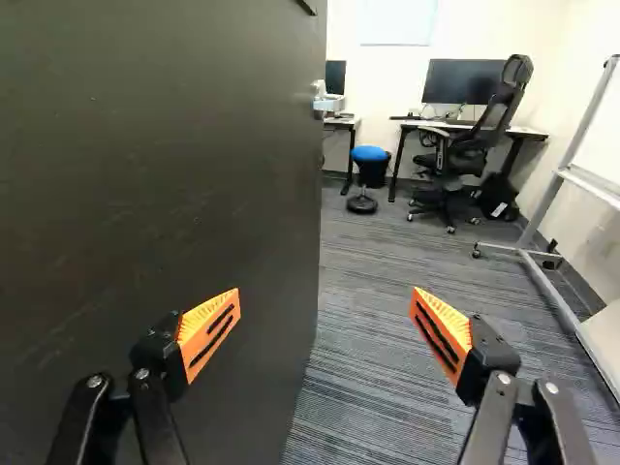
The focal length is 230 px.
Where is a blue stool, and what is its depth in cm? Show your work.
Pixel: (371, 159)
Edge pixels: (366, 213), (371, 145)
Span in pixels = √((371 − 366)² + (213 − 145)²) = 68 px
True span ≈ 60.7 cm
Distance = focal length × true span / span in pixels = 230 × 60.7 / 68 = 205.3 cm
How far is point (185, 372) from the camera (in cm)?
12.3
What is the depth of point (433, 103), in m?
2.26
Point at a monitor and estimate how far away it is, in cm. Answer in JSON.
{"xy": [455, 81], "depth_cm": 210.3}
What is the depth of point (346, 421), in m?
0.85
